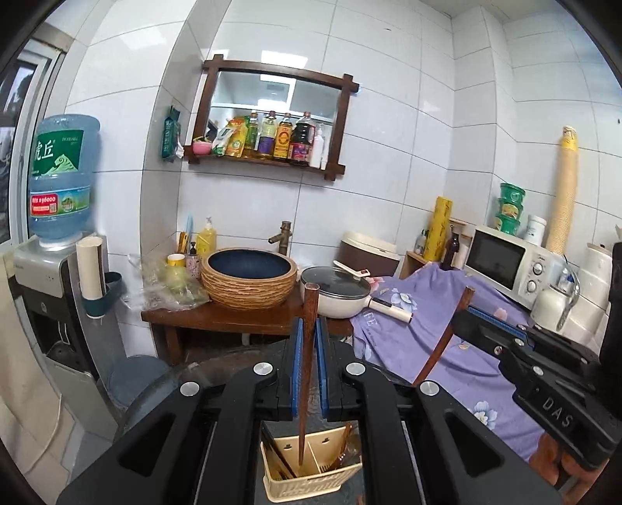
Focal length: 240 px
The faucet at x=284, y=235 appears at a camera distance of 43 in.
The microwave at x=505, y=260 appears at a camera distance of 31 in.
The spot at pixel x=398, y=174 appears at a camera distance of 47 in.
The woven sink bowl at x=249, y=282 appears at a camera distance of 30 in.
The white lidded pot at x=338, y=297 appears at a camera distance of 33 in.
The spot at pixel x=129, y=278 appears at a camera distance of 27 in.
